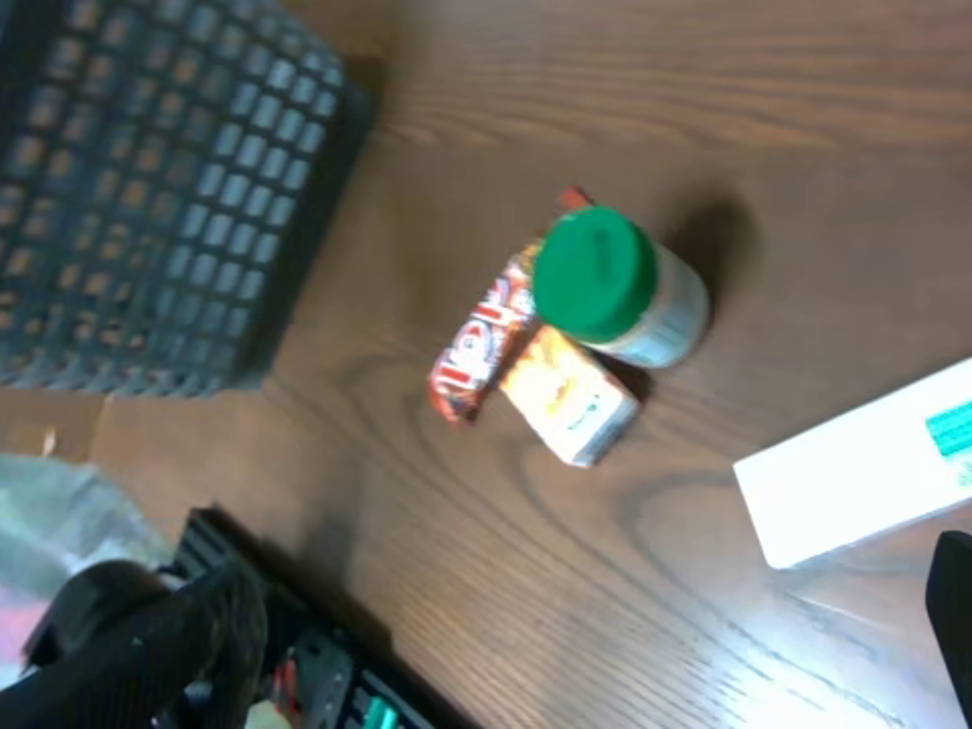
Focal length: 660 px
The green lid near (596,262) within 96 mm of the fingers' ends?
No.

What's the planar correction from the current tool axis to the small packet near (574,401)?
5 mm left and 106 mm down.

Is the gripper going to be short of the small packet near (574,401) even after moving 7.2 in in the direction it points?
Yes.

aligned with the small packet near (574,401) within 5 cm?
No.

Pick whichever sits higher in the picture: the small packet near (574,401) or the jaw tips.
The small packet near (574,401).

